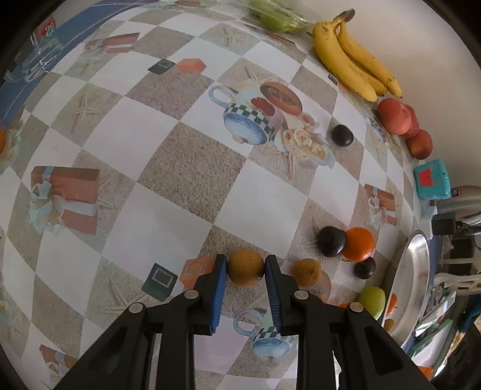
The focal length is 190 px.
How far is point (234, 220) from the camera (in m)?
0.14
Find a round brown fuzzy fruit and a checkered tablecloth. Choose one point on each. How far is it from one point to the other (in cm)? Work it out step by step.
Round brown fuzzy fruit: pixel (246, 268), depth ≈ 11.6 cm
Checkered tablecloth: pixel (168, 168), depth ≈ 12.7 cm
Difference across the image ≈ 9.0 cm
Depth difference = 12.7 - 11.6 = 1.1 cm
Straight-line distance = √(difference across the image² + depth difference²) = √(9.0² + 1.1²) = 9.1 cm
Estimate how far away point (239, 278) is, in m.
0.12
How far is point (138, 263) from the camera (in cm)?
11.2
